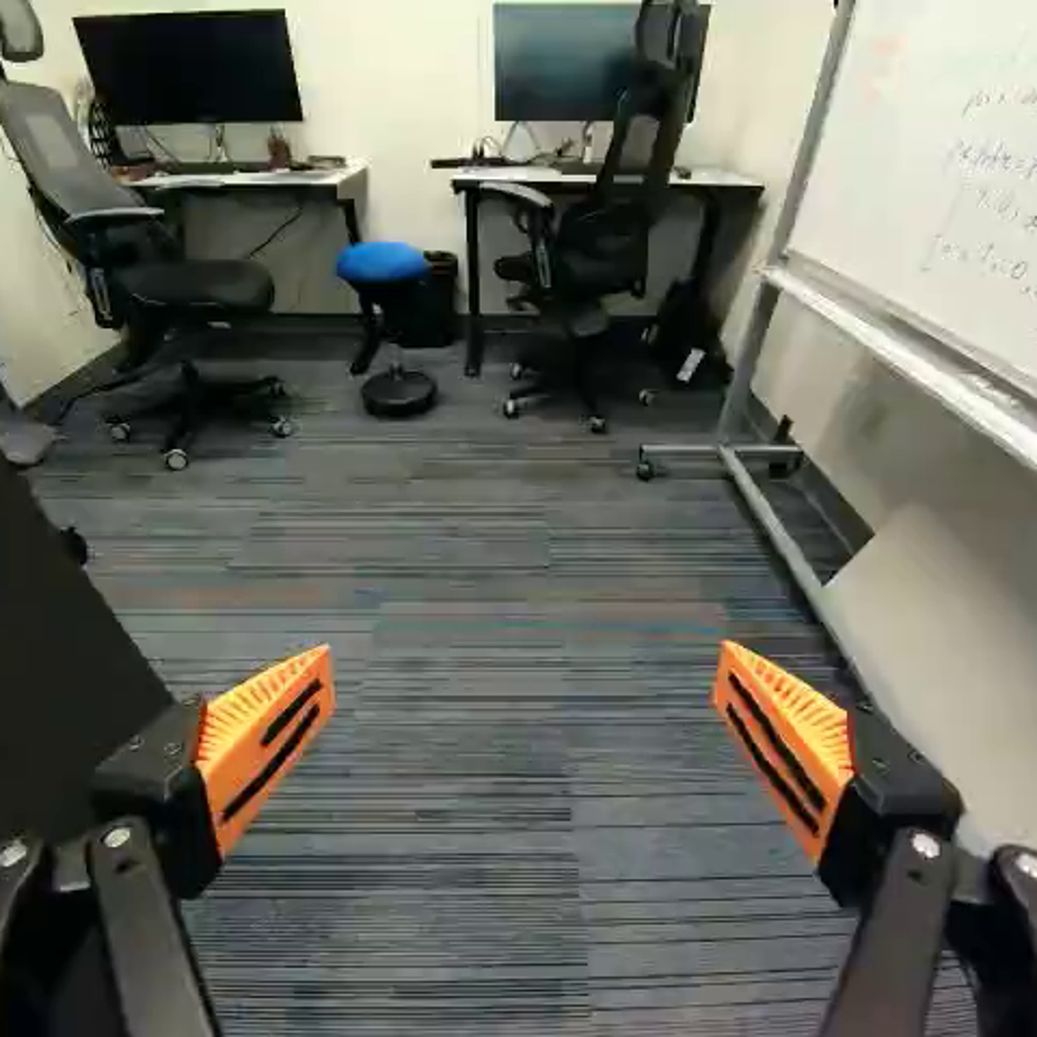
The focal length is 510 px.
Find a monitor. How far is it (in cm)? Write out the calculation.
Pixel: (197, 65)
Opposite edges: (90, 69), (293, 66)
Size in pixels = sqrt((293 - 90)**2 + (69 - 66)**2) = 203 px
True size ~ 80.7 cm
Distance from the camera = focal length * true size / size in pixels = 510 * 80.7 / 203 = 202.7 cm
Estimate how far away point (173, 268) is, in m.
1.736
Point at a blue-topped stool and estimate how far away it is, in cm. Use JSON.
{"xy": [389, 271], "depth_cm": 175.8}
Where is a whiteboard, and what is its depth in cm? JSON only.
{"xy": [994, 189], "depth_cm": 75.7}
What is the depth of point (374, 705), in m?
1.131
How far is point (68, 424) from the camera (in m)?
2.042
